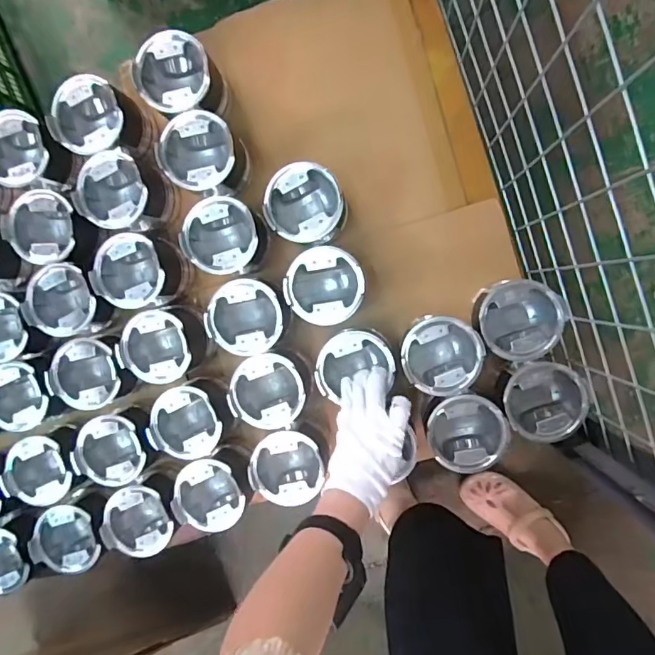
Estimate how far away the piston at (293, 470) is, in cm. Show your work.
Opposite edges: (303, 422), (303, 505)
Actual size ~ 11.1 cm
Apparent size = 505 - 422 = 83 px
Focal length ~ 480 px
Distance = focal length * actual size / apparent size = 480 * 11.1 / 83 = 64.2 cm
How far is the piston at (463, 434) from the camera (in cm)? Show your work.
Opposite edges: (425, 434), (510, 434)
Actual size ~ 10.9 cm
Apparent size = 510 - 425 = 85 px
Distance = focal length * actual size / apparent size = 480 * 10.9 / 85 = 61.6 cm
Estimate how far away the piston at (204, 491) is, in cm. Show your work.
Opposite edges: (208, 458), (208, 533)
Actual size ~ 10.6 cm
Apparent size = 533 - 458 = 75 px
Distance = focal length * actual size / apparent size = 480 * 10.6 / 75 = 67.8 cm
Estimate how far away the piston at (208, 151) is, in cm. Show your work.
Opposite edges: (156, 154), (248, 154)
Actual size ~ 12.5 cm
Apparent size = 248 - 156 = 92 px
Distance = focal length * actual size / apparent size = 480 * 12.5 / 92 = 65.2 cm
